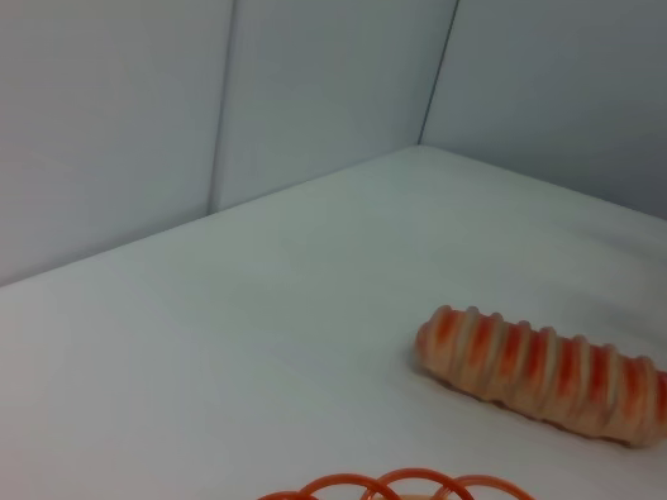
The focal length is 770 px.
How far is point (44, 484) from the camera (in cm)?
32.9
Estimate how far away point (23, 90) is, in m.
0.434
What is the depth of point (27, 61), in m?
0.429
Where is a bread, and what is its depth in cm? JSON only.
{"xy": [549, 376], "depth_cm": 41.7}
